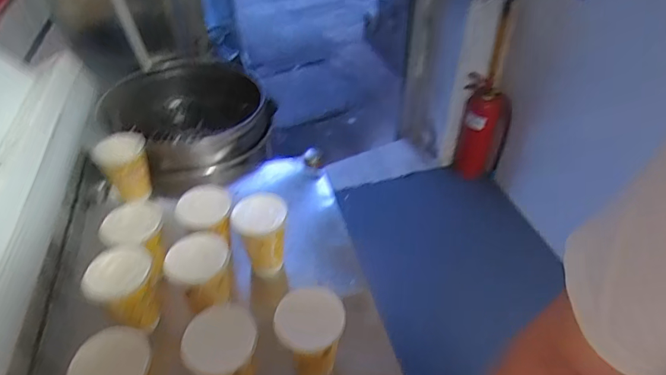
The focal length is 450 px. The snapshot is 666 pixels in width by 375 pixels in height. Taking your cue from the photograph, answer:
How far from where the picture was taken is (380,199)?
203.9cm

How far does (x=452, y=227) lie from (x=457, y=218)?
6.0 cm

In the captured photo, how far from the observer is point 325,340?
0.489 meters

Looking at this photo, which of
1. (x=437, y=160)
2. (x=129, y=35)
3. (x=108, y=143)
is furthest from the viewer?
(x=437, y=160)

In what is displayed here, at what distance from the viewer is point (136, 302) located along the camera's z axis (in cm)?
55.3

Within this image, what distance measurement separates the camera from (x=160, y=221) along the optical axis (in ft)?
2.010

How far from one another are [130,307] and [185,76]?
59.9 centimetres

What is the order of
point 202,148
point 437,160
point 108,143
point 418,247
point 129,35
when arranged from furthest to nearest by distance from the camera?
point 418,247
point 437,160
point 129,35
point 202,148
point 108,143

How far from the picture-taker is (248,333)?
0.495 metres

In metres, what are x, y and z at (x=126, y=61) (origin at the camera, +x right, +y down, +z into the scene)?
(-0.447, -0.272, 0.963)

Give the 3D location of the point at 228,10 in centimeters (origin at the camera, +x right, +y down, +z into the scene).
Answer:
(-36.6, -62.1, 156.9)

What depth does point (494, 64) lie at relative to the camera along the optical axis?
164.9 centimetres

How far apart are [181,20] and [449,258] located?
1.684m

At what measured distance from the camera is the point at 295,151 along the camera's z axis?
265.7cm

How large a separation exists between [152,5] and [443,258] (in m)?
1.787

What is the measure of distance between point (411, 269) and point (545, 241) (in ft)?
2.185

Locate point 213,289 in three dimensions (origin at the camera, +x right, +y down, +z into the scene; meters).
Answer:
(-0.156, 0.133, 0.581)

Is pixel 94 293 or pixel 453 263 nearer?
pixel 94 293

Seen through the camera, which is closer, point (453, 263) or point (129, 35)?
point (129, 35)

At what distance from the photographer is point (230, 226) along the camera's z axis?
63.4cm

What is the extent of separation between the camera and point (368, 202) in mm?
2035

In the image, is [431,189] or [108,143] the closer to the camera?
[108,143]

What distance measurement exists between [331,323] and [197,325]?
146 millimetres
